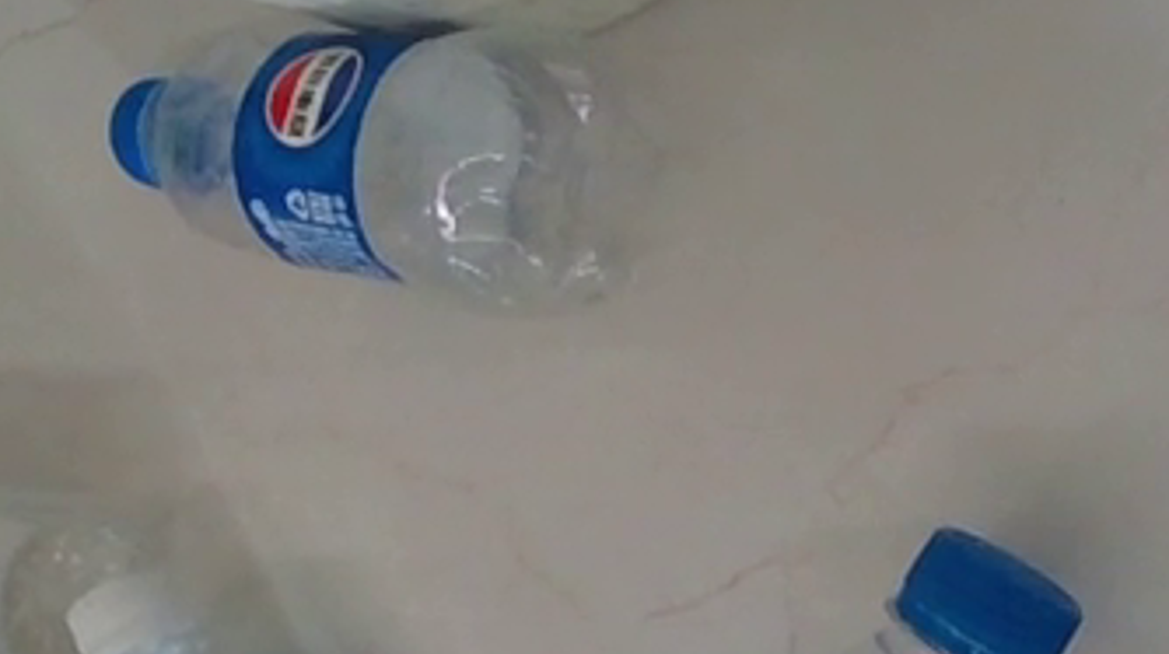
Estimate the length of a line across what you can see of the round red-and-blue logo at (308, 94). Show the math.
Real size ~ 2.7 cm
Edge pixels: (272, 131), (356, 47)
Size in the image = sqrt((356 - 272)**2 + (131 - 47)**2) = 119 px
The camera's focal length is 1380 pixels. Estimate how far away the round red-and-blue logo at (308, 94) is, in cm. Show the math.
Depth = focal length * real size / size in the image = 1380 * 2.7 / 119 = 31.3 cm
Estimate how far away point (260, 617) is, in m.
0.388
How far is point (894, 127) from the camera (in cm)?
30.1
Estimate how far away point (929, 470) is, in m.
0.298
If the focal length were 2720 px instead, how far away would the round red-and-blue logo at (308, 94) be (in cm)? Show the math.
Depth = focal length * real size / size in the image = 2720 * 2.7 / 119 = 61.7 cm
